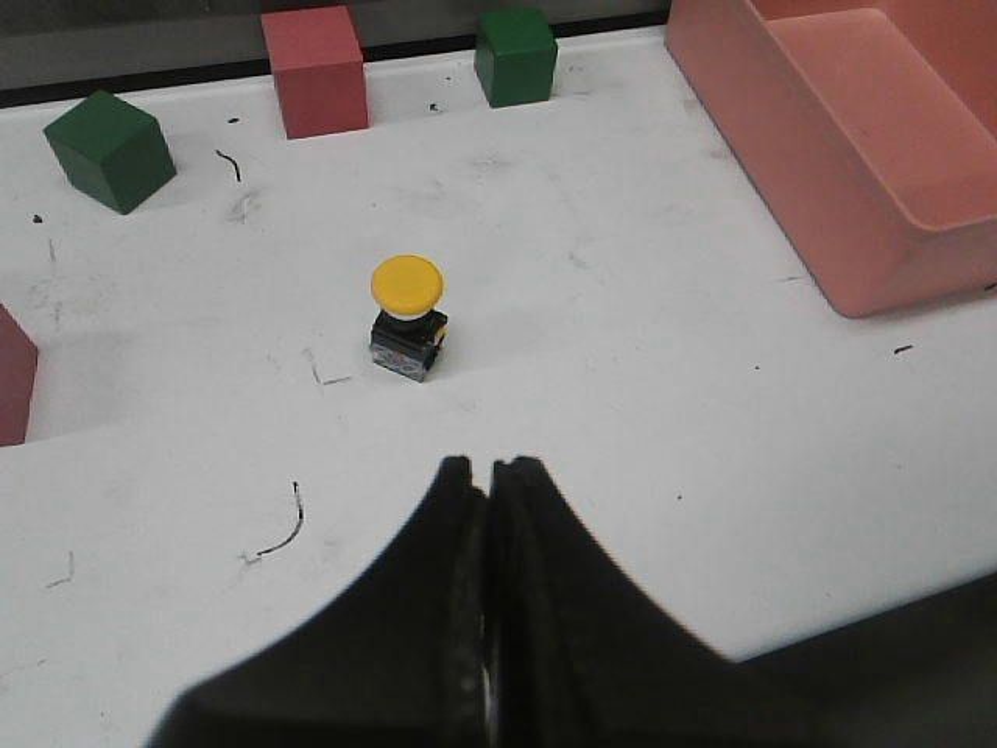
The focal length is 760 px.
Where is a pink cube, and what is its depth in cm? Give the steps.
Location: (317, 58)
Endpoints: (274, 77), (362, 64)
Apparent size = sqrt((362 - 274)^2 + (77 - 64)^2) = 89 px
Physical size ≈ 5.7 cm
Depth = focal length * physical size / apparent size = 760 * 5.7 / 89 = 48.7 cm
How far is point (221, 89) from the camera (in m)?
0.569
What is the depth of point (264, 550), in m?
0.390
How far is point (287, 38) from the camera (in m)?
0.514
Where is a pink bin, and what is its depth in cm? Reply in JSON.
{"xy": [852, 108], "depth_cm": 61.5}
